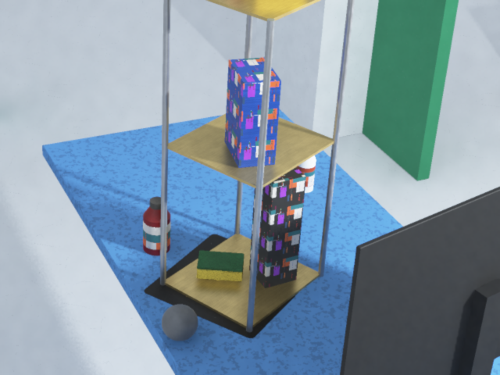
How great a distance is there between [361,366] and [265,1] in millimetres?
606

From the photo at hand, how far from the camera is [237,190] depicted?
214.9 cm

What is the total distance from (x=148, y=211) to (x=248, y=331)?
1.116 feet

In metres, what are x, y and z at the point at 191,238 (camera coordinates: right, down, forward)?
(-0.124, 0.108, 2.191)

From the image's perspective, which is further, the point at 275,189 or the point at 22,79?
the point at 22,79

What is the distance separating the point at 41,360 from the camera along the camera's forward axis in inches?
123.05

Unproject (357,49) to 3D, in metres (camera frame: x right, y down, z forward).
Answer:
(0.439, -0.563, 4.250)

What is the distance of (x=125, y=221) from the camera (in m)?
2.233

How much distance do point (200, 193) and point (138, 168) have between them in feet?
0.584

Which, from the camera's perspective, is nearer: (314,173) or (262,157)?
(262,157)

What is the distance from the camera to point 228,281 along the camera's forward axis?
2059 mm

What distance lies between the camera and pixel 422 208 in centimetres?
398.6

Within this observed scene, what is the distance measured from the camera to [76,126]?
4.404m

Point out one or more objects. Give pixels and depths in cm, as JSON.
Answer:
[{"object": "ball", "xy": [180, 323], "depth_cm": 186.3}]

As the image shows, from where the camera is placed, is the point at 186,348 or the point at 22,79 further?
the point at 22,79

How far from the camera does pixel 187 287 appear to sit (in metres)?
2.036

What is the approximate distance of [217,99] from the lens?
15.396 ft

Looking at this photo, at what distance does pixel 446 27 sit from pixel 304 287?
2031 mm
